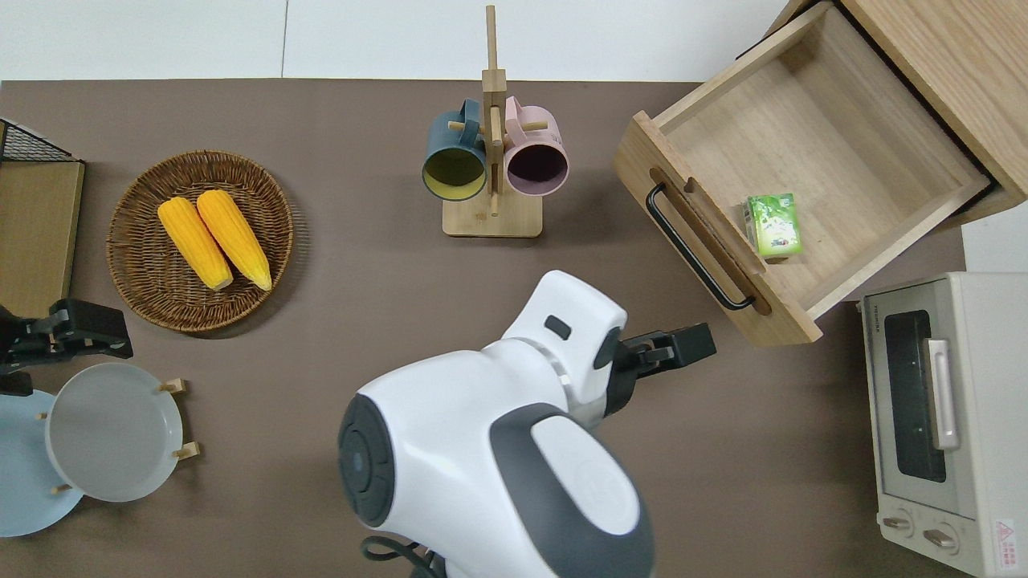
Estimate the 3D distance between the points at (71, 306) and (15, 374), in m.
0.14
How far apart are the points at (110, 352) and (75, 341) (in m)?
0.03
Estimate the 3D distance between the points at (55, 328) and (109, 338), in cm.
3.9
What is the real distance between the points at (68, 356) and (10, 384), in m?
0.09
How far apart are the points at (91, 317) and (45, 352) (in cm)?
4.2
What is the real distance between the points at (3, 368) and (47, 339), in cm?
5.1
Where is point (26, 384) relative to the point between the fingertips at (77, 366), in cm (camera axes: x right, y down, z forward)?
-3.9, 1.5, -0.9
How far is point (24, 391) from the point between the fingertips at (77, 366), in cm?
4.4
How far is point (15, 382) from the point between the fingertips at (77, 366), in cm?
4.5
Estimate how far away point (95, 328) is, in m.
0.45
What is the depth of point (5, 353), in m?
0.40
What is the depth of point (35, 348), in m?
0.43
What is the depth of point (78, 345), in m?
0.46
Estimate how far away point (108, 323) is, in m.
0.47
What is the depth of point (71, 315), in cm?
43.0
